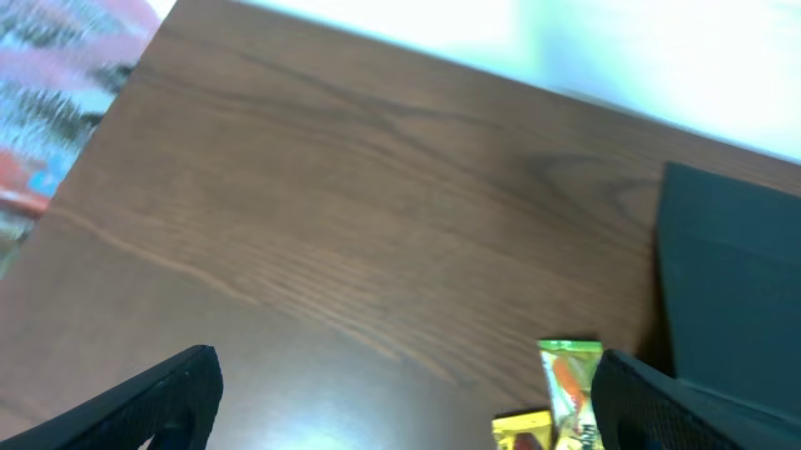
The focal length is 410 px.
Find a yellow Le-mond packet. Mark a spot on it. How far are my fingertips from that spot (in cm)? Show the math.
Where the fingertips would meet: at (399, 369), depth ≈ 9.5 cm
Yellow Le-mond packet: at (521, 431), depth ≈ 37.9 cm
Forward = object depth - fingertip depth = 37.9 - 9.5 = 28.4 cm
Right of the fingertips ≈ 11.2 cm
Down from the fingertips ≈ 16.0 cm
Total distance = √(forward² + right² + down²) = √(28.4² + 11.2² + 16.0²) = 34.5 cm
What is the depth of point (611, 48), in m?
0.419
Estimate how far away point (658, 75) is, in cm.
42.8
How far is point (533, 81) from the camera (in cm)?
49.9
